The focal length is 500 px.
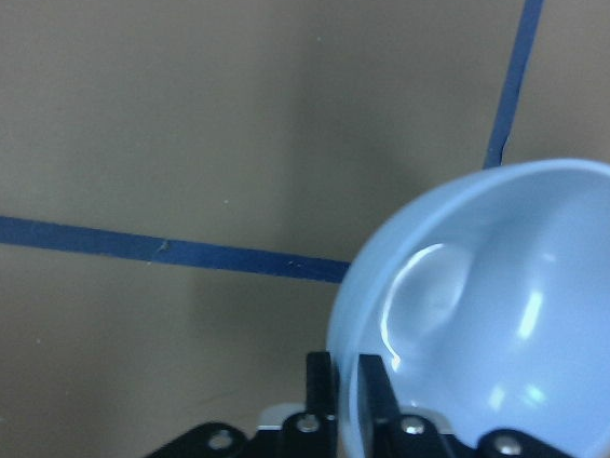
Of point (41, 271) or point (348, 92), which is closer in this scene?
point (41, 271)

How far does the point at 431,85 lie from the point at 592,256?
0.331 feet

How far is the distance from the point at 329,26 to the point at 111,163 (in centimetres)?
10.1

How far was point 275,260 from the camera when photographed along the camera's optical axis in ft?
0.697

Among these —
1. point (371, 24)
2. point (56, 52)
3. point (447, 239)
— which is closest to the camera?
point (56, 52)

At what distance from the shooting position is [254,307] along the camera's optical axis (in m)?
0.213

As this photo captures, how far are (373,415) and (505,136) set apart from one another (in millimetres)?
161

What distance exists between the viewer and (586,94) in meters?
0.245

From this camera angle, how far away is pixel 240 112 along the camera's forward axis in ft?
0.647

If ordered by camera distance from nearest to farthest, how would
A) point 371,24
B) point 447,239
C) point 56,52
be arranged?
point 56,52 → point 371,24 → point 447,239

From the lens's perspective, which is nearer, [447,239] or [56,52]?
[56,52]

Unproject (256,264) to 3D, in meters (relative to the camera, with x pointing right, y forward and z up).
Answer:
(-0.020, 0.210, -0.015)

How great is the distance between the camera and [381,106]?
21.4cm

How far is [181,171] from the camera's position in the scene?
0.638ft

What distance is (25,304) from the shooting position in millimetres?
186

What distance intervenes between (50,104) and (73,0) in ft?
0.122

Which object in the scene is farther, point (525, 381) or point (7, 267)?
point (525, 381)

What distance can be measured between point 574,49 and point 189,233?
0.649 ft

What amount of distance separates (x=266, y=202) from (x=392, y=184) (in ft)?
0.189

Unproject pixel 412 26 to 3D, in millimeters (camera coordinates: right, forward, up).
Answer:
(46, 212, 85)

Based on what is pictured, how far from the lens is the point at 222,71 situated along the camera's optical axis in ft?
0.631

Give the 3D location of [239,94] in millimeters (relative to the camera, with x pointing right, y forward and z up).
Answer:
(-26, 196, 53)

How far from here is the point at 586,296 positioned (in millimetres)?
221
